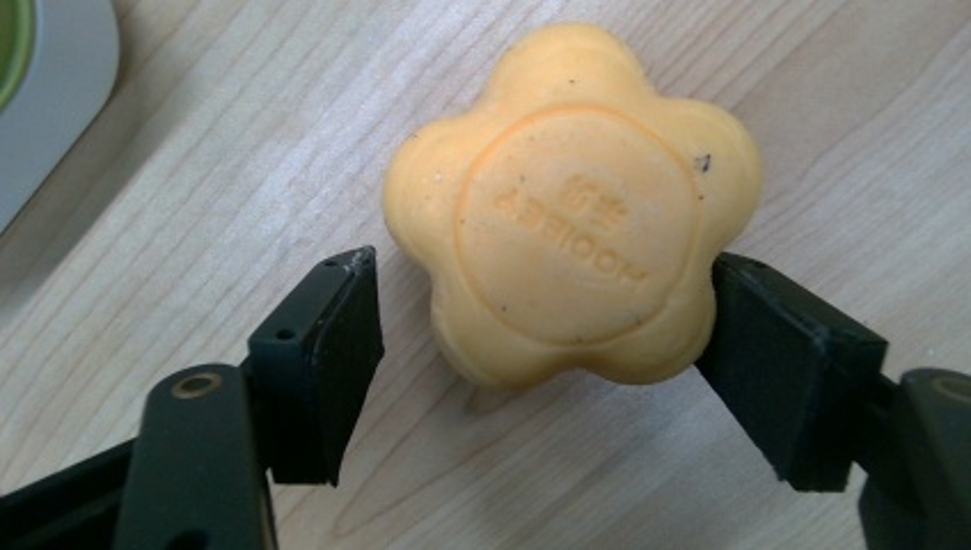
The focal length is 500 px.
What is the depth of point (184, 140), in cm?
11.1
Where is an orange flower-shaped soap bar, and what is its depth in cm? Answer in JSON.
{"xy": [571, 198], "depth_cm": 6.7}
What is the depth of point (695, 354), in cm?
7.7
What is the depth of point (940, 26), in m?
0.100
